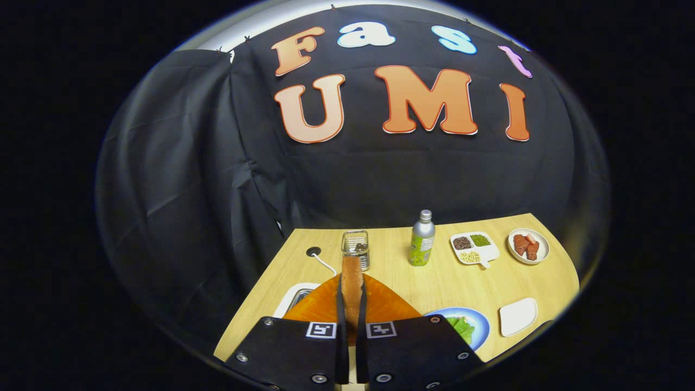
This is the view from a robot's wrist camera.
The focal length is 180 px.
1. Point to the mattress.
No mattress in this image
2. For this image, determine the depth of the green bottle. [inches]
16.8
3. What depth would a depth sensor at the camera report for point (442, 93), in inches?
17.8
